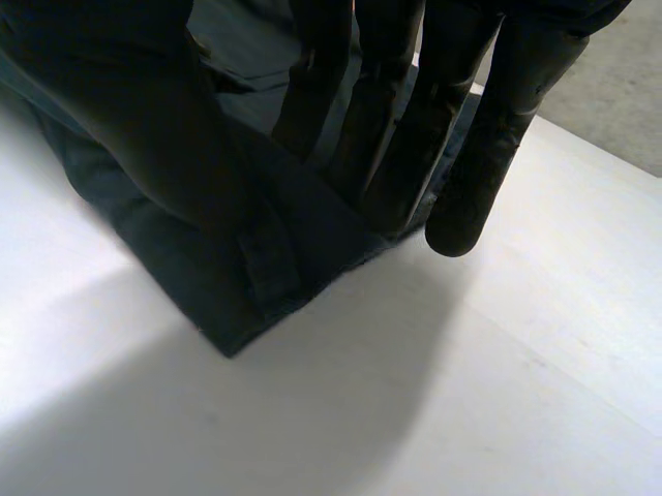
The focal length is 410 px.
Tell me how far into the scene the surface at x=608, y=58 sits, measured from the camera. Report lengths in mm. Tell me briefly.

The camera is separated from the surface at x=608, y=58 by 529 mm.

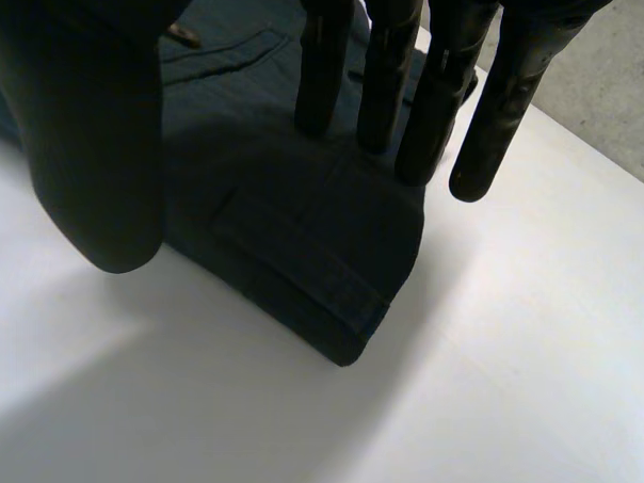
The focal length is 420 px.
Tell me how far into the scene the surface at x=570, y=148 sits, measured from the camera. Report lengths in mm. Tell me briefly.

The camera is separated from the surface at x=570, y=148 by 504 mm.

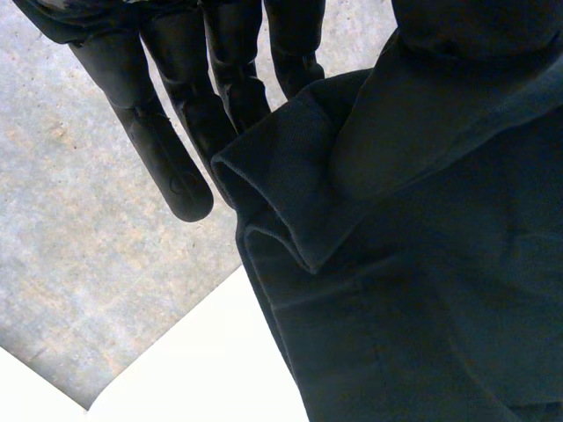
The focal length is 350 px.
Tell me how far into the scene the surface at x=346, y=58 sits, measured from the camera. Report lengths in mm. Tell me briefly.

The camera is separated from the surface at x=346, y=58 by 760 mm.

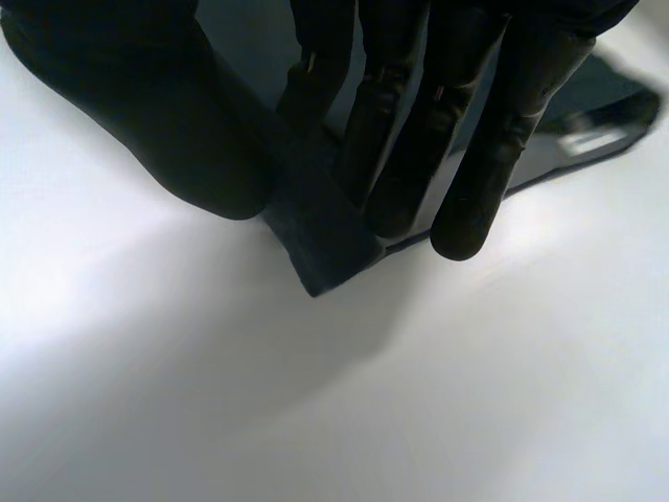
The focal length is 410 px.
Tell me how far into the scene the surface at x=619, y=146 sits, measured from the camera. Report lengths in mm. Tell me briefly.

The camera is separated from the surface at x=619, y=146 by 387 mm.

